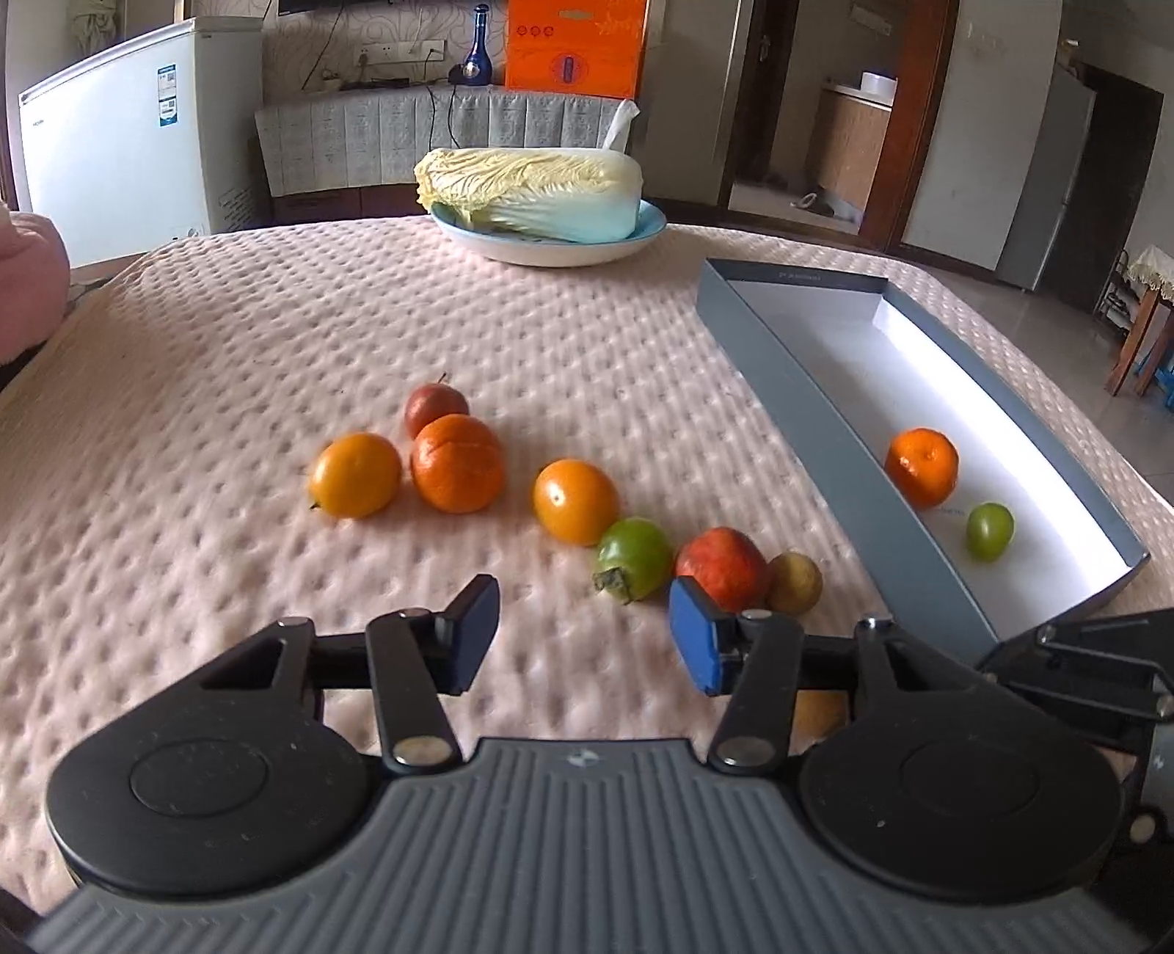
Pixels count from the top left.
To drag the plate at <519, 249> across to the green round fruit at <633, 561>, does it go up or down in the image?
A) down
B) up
A
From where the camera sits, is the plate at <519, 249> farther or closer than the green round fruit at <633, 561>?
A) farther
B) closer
A
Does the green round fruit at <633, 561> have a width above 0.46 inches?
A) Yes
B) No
A
